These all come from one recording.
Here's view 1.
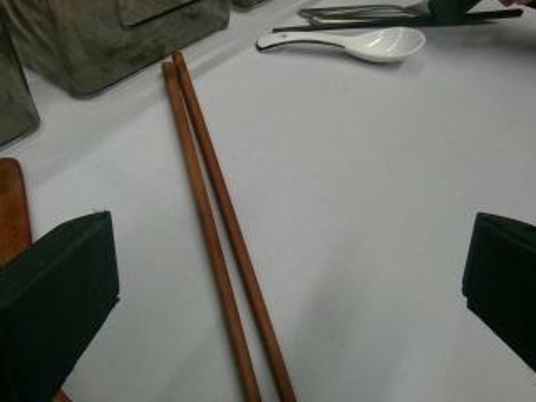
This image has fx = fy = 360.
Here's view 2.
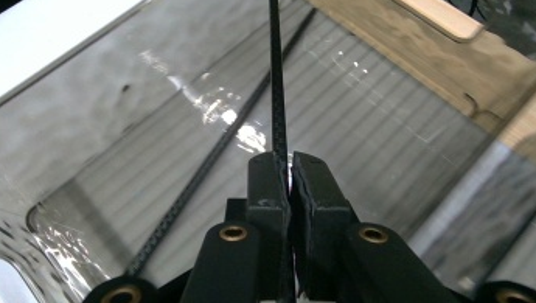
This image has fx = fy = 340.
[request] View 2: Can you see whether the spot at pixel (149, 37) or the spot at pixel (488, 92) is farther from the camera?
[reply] I'd go with the spot at pixel (488, 92).
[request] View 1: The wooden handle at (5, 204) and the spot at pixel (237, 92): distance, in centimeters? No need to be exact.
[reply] I'd say 15 centimetres.
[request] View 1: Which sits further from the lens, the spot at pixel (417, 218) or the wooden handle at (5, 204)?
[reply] the spot at pixel (417, 218)
